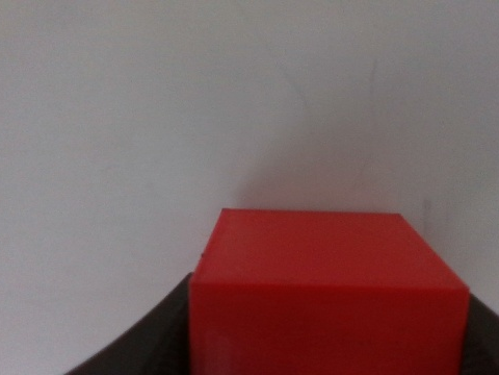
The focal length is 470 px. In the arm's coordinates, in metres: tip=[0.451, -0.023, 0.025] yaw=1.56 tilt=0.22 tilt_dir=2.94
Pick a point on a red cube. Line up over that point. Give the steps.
Red cube: at (329, 292)
Going straight down, the gripper lands at: (309, 317)
Error right in the image ≈ 0.002 m
Error up in the image ≈ 0.018 m
Image right, in the arm's axes = (cos(yaw), sin(yaw)) = (cos(1.56), sin(1.56)) = (0.011, 1.000)
Image up, in the arm's axes = (-sin(yaw), cos(yaw)) = (-1.000, 0.011)
Move = error right × image right + error up × image up = 0.002 × (0.011, 1.000) + 0.018 × (-1.000, 0.011) = (-0.018, 0.002) m
Goal = tip + move = (0.451, -0.023) + (-0.018, 0.002) = (0.433, -0.021) m
Distance to move = √((-0.018)² + 0.002²) = 0.018 m
Lined up before moving (within 0.02 m)? 0.018 < 0.02, so yes
